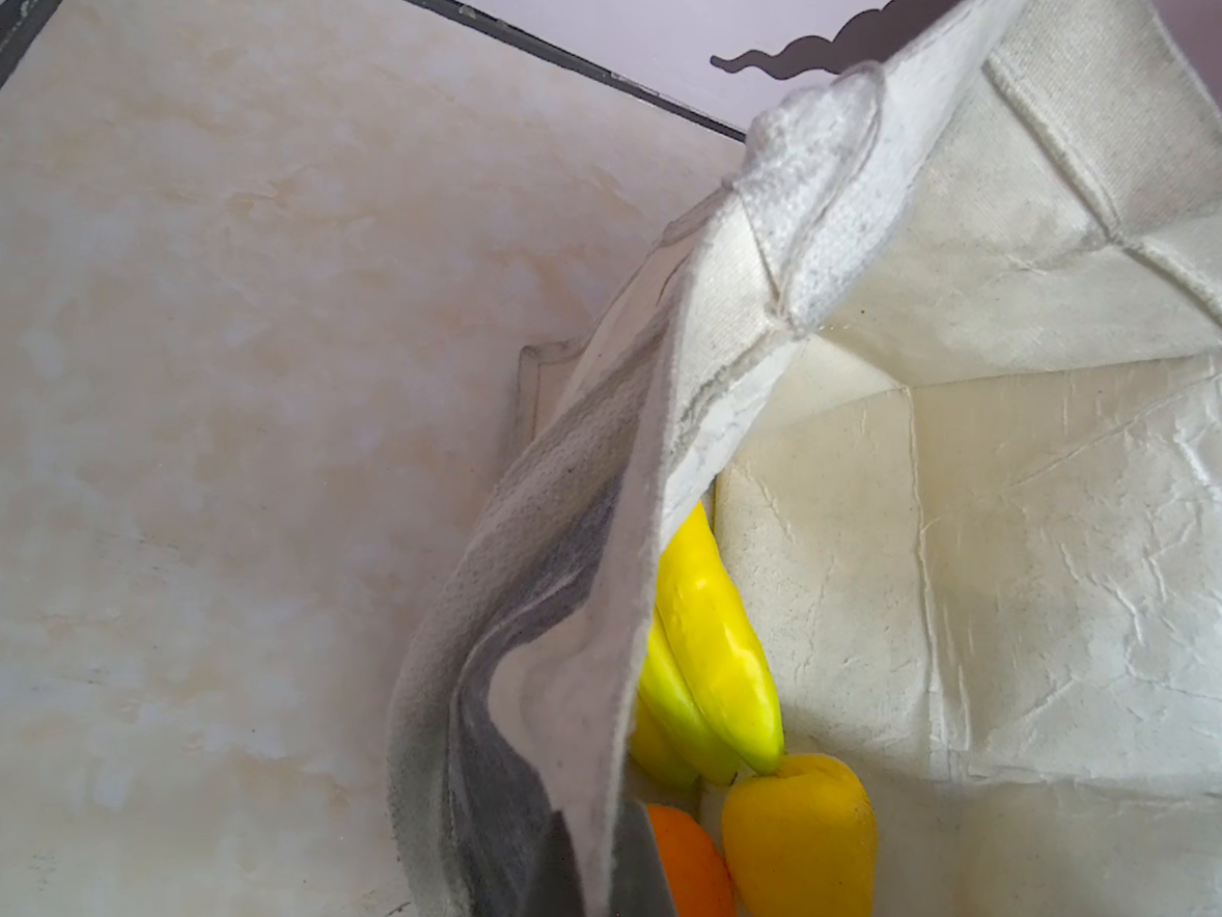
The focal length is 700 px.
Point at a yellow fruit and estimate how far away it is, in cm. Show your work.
Location: (801, 839)
Edge pixels: (723, 848), (877, 848)
Size in the image = 877 − 723 = 154 px
Actual size ≈ 6.0 cm
Depth = focal length × actual size ÷ size in the image = 700 × 6.0 ÷ 154 = 27.3 cm
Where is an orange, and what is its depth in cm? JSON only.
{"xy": [704, 874], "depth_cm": 29.3}
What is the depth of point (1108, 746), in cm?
27.9
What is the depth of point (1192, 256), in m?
0.186
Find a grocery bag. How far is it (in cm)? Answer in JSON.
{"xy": [1008, 372], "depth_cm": 28.5}
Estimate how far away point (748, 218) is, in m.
0.117
